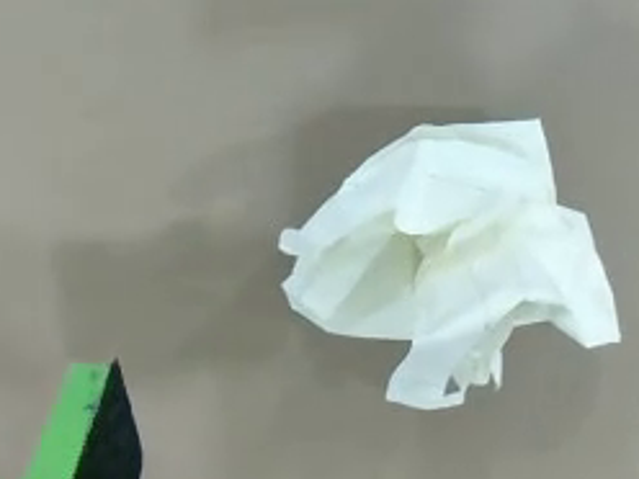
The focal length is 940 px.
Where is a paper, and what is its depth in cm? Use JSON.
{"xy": [444, 248], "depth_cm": 17.6}
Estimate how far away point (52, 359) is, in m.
0.20
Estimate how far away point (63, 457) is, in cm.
10.5
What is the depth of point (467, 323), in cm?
16.7
